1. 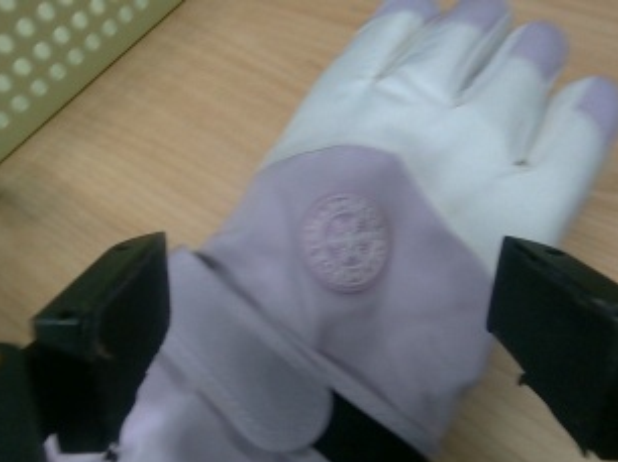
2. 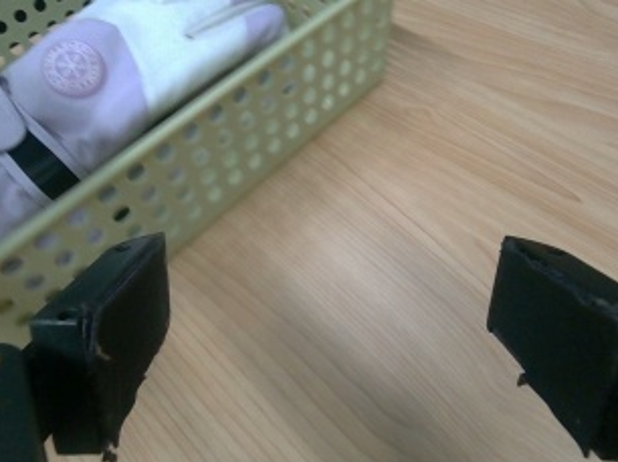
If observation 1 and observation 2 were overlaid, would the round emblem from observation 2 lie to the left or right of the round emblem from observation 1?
left

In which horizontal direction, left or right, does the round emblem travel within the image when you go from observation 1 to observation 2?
left

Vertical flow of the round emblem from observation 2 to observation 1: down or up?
down

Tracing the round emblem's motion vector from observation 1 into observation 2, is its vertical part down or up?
up

